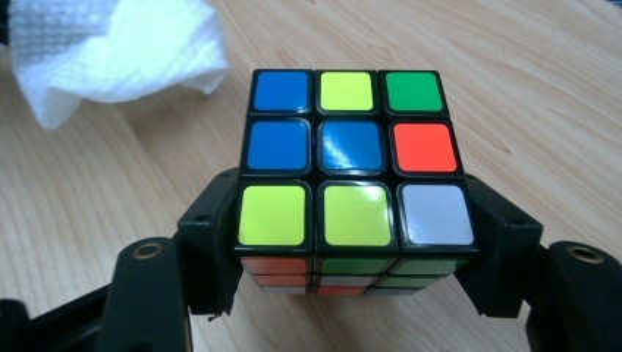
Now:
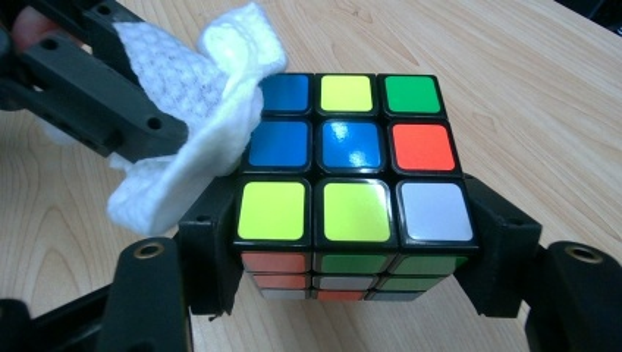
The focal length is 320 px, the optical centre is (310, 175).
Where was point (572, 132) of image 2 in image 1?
[471, 50]
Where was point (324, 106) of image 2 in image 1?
moved
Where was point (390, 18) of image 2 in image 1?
out of view
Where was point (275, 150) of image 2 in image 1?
moved
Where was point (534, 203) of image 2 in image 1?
hidden
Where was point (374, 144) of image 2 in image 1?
moved
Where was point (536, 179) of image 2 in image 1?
hidden
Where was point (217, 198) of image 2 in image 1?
on the gripper
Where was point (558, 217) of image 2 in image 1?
hidden
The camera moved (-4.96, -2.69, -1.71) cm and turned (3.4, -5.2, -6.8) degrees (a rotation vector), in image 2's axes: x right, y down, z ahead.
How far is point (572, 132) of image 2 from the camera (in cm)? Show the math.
Match in image 1: (471, 50)
Lens distortion: small
With the camera's turn undone = (471, 50) rotated by (-3.4, 5.2, 6.8) degrees = (519, 88)
Shift in x = 519 − 572 = -53 px
Pixels from centre = 519 − 310 = 209 px
Depth = (focal length × move right − pixels from centre × move ahead) ÷ shift = (320 × (-4.96) − 209 × (-1.71)) ÷ (-53) = (-1587.2 − (-357.39)) ÷ (-53) = -1229.81 ÷ (-53) = 23.2 cm
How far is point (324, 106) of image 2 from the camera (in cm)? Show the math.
Match in image 1: it moved, so can't triangulate
Depth by eye ≈ 8.1 cm
